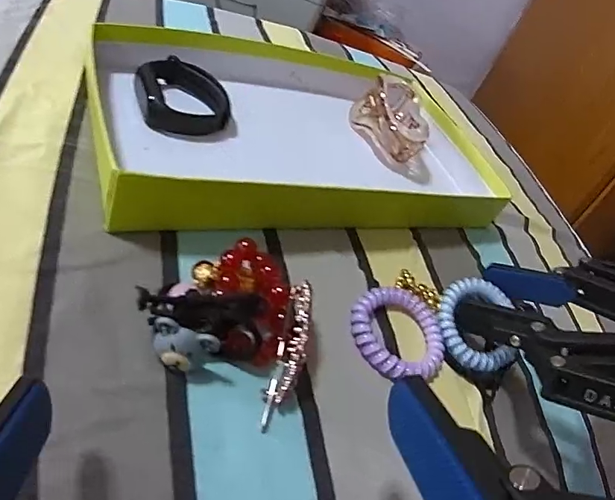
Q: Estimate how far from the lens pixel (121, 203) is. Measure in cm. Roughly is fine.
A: 17 centimetres from the camera.
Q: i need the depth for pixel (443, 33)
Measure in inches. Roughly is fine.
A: 54 inches from the camera.
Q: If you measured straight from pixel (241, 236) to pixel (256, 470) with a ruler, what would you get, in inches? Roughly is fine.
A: ~4 inches
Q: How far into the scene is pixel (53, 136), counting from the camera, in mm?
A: Maybe 204 millimetres.
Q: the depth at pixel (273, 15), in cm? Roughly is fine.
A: It's 95 centimetres away.
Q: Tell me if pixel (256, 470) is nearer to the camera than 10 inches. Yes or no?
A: yes
